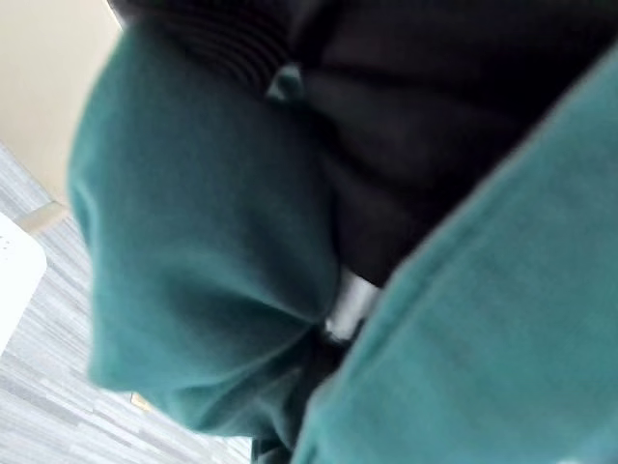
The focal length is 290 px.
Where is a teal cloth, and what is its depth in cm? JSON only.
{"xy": [200, 195], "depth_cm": 5.3}
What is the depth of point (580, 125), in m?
0.04
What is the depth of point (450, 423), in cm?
5.1
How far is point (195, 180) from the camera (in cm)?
5.3
